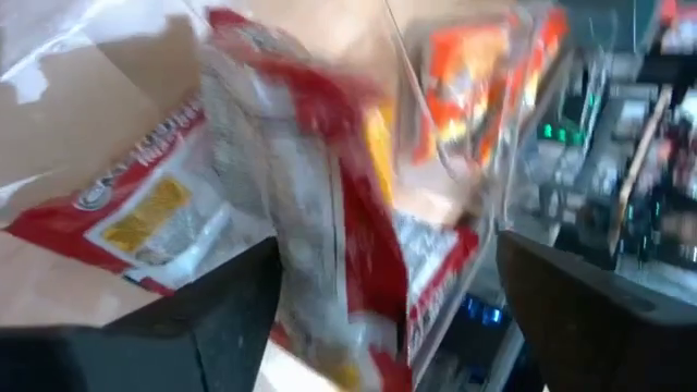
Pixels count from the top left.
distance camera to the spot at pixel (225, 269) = 3.2 inches
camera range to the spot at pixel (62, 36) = 5.3 inches
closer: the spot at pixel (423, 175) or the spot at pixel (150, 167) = the spot at pixel (150, 167)
